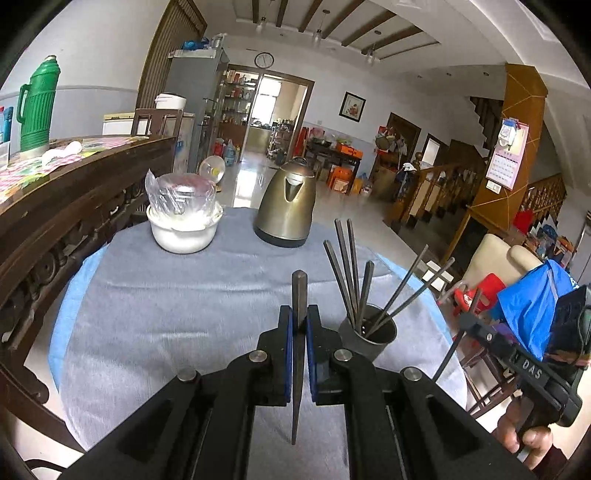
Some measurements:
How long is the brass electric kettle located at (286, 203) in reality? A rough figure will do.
It comes to about 23 cm.

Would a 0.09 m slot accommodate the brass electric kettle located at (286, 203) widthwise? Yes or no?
no

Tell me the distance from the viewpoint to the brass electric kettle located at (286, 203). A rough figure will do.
The depth is 55 cm.

